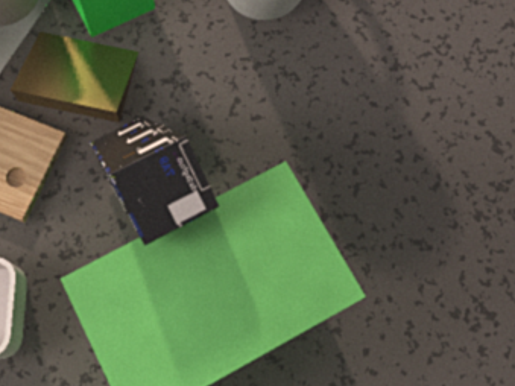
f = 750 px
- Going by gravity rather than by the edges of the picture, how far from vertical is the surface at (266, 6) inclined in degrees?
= 7
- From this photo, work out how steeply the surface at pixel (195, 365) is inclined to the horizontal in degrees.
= 0
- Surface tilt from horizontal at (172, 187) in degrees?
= 25
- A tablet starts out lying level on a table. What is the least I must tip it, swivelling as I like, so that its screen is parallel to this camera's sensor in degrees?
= 14
